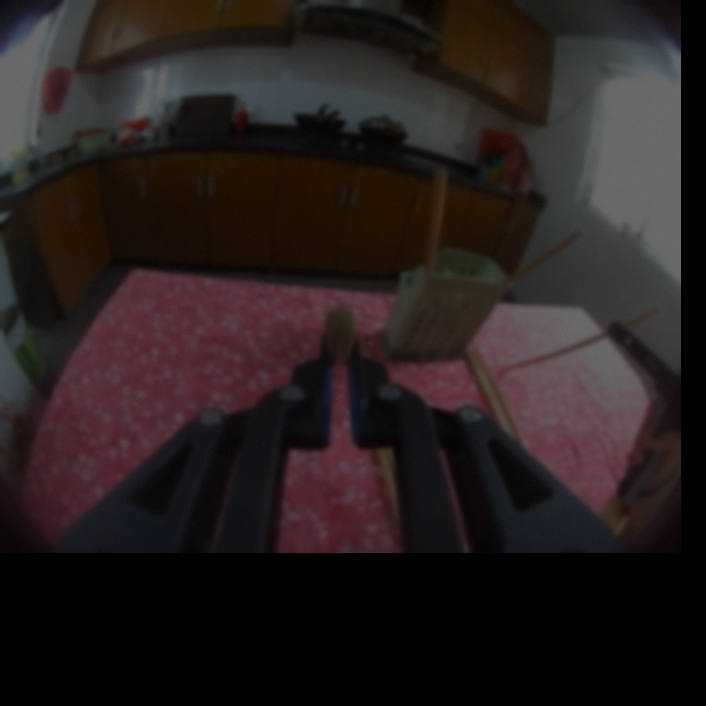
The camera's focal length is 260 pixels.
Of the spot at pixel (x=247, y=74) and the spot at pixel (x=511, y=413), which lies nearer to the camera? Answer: The spot at pixel (x=511, y=413)
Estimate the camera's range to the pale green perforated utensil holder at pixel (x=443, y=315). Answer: About 29.4cm
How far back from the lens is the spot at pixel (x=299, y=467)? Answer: About 19.6cm
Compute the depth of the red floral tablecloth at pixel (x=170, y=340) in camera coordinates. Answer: About 28.3cm
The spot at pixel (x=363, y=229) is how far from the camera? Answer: About 148.7cm
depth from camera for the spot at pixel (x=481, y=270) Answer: About 32.2cm
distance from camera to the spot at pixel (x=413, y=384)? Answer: About 30.5cm
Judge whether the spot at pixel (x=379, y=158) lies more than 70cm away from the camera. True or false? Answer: True
